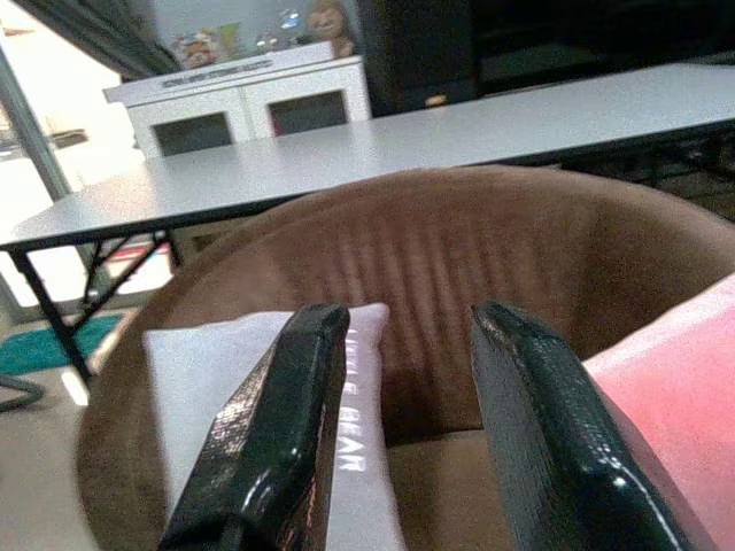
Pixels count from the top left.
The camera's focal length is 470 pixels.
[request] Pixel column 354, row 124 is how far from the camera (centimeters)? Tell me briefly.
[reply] The distance between the lens and pixel column 354, row 124 is 132.5 cm.
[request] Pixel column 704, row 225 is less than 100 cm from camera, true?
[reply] yes
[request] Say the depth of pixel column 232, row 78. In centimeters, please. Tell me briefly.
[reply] From where the picture was taken, pixel column 232, row 78 is about 129.0 cm away.
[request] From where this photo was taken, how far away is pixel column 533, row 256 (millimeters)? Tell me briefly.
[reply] Pixel column 533, row 256 lies at roughly 640 mm from the camera.
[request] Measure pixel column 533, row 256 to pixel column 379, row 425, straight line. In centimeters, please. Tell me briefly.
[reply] The Euclidean distance from pixel column 533, row 256 to pixel column 379, row 425 measures 31.2 cm.
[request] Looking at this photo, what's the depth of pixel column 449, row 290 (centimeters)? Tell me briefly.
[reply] In camera coordinates, pixel column 449, row 290 has a depth of 66.4 cm.
